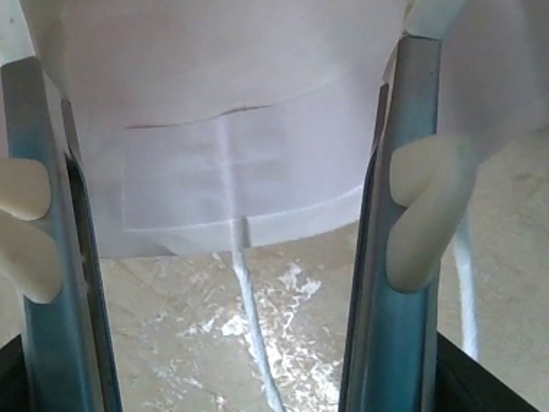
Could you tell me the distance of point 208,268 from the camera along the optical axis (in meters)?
0.249

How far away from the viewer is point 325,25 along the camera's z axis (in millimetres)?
215

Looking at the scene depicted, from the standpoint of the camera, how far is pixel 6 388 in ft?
0.252

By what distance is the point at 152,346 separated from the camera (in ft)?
0.860

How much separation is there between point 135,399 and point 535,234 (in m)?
0.185

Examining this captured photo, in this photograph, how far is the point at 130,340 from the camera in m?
0.267

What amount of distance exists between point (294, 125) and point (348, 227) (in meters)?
0.045

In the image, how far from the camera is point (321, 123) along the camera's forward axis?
8.51 inches

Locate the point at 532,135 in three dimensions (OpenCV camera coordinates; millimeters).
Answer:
(87, -24, 199)

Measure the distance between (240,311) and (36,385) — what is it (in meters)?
0.174

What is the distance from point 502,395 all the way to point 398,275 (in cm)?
1.9

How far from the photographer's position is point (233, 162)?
22.3 centimetres

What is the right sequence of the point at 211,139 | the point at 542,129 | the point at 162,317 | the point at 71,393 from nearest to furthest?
the point at 71,393 < the point at 542,129 < the point at 211,139 < the point at 162,317

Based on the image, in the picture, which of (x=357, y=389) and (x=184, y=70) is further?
(x=184, y=70)

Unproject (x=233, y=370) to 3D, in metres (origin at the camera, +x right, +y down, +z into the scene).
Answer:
(-0.018, 0.069, 0.246)

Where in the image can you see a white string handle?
(266, 376)

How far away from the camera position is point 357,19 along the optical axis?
211mm

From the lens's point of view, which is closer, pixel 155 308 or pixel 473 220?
pixel 473 220
